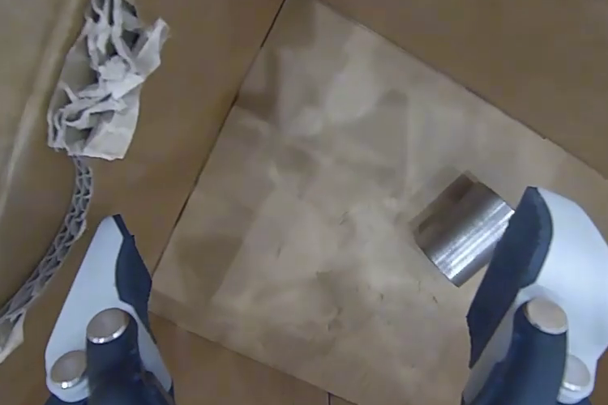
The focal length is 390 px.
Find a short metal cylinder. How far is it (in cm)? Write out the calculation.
Location: (460, 242)
Edge pixels: (430, 261), (497, 194)
Span in pixels = √((497 - 430)² + (261 - 194)²) = 95 px
True span ≈ 5.3 cm
Depth = focal length · true span / span in pixels = 390 · 5.3 / 95 = 21.8 cm
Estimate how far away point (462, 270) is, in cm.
22.0
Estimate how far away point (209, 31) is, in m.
0.145
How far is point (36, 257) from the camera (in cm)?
11.5
